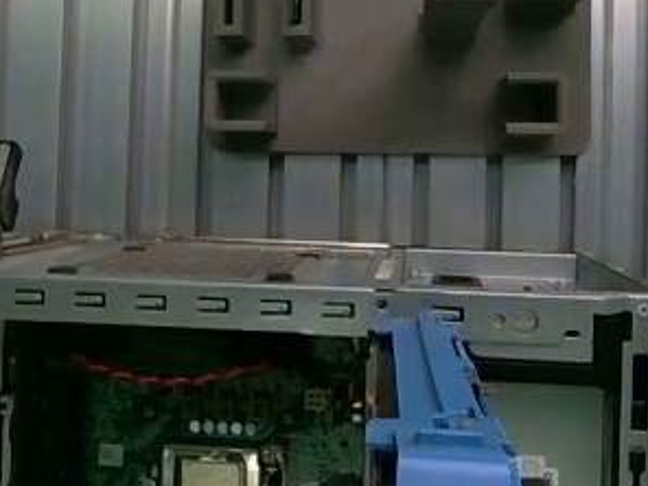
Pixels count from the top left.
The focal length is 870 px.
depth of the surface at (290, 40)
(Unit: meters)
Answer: 0.462 m, roughly.
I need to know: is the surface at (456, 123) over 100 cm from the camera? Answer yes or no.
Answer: no
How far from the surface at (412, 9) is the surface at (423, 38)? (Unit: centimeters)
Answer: Around 1.6 cm.
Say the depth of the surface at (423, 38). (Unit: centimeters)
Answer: I'd say 45.5 cm.
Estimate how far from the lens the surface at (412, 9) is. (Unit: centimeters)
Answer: It's about 45.4 cm away.
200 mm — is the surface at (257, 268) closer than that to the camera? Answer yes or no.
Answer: no
